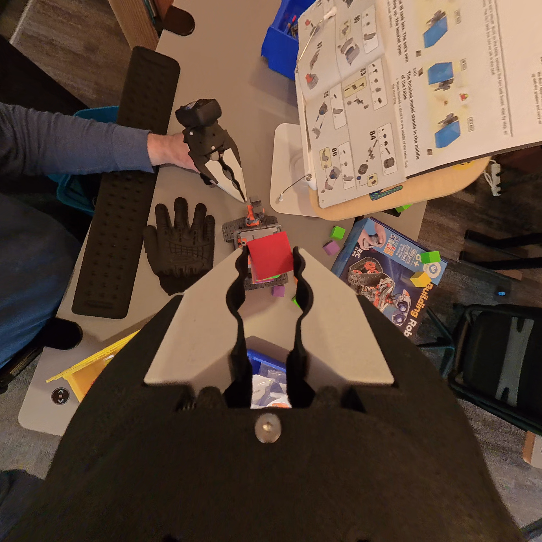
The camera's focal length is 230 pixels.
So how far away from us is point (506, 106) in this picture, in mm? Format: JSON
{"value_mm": 255}

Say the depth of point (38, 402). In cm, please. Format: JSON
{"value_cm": 47.2}

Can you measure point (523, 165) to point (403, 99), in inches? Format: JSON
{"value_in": 96.4}

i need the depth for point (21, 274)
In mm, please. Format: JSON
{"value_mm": 373}

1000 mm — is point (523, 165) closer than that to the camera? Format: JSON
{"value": false}

